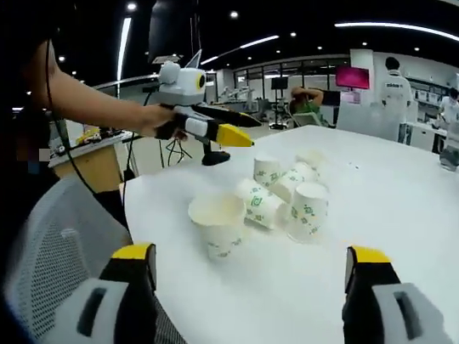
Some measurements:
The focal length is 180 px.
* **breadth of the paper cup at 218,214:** 61mm
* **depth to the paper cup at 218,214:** 213mm
